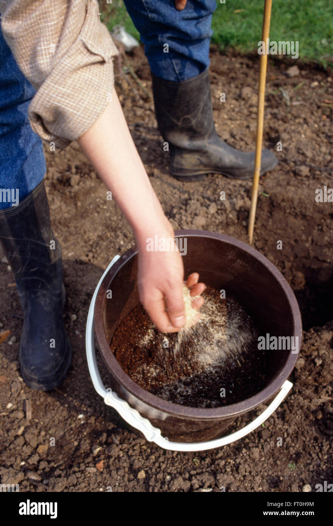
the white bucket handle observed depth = 0.71 m
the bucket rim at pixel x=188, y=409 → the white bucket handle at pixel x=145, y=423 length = 0.09 m
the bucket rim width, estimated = 0.27 m
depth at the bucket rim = 0.65 m
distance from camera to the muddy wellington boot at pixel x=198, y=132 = 1.12 m
